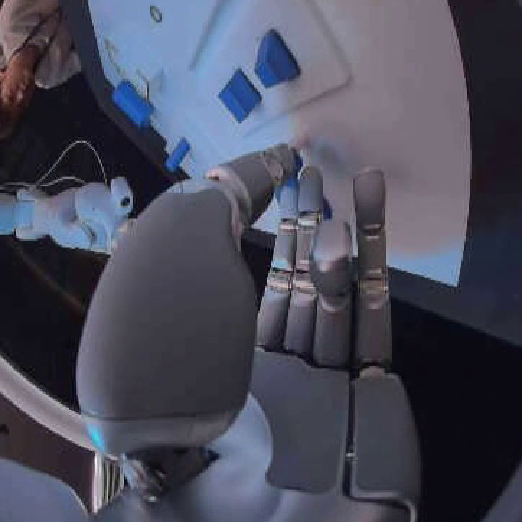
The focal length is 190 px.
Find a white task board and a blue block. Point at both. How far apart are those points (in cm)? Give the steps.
White task board: at (372, 56), depth ≈ 5.9 cm
Blue block: at (238, 95), depth ≈ 10.4 cm
Difference in the image plane ≈ 5.9 cm
Depth difference = 10.4 - 5.9 = 4.5 cm
Straight-line distance = √(difference in the image plane² + depth difference²) = √(5.9² + 4.5²) = 7.4 cm
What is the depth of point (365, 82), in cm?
6.9
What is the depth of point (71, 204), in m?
0.29
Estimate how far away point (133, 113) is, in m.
0.23
